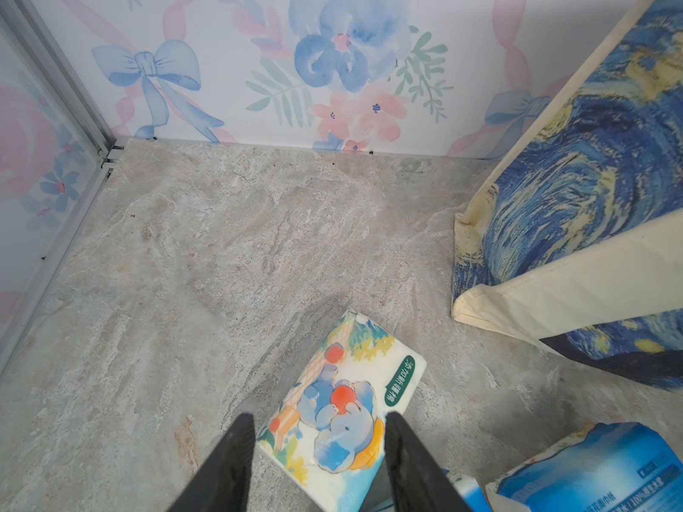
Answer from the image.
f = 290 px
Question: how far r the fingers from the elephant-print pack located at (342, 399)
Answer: 15.9 cm

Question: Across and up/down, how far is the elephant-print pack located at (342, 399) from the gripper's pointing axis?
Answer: right by 1.8 cm, then down by 11.9 cm

